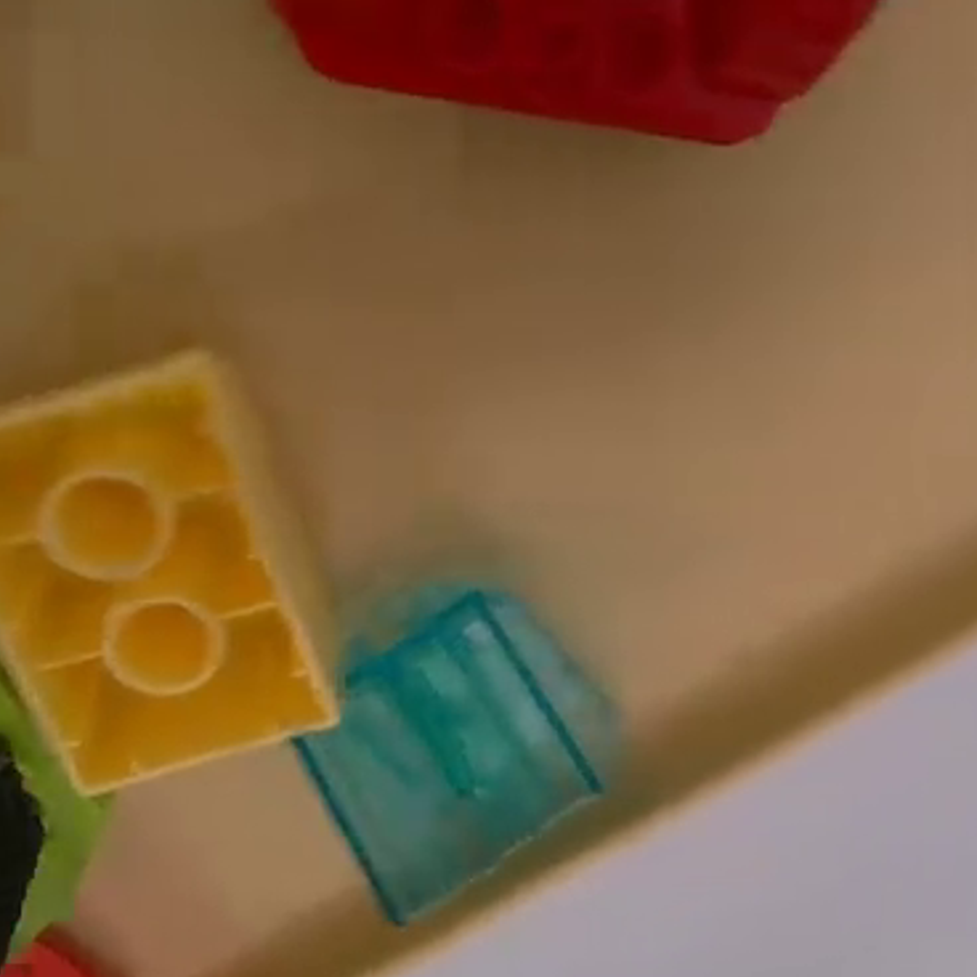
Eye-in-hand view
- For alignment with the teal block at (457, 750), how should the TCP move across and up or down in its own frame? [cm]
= 0.9 to the left and 2.4 down
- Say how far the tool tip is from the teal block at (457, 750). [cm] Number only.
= 4.0
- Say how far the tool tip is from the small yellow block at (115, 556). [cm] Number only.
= 5.2
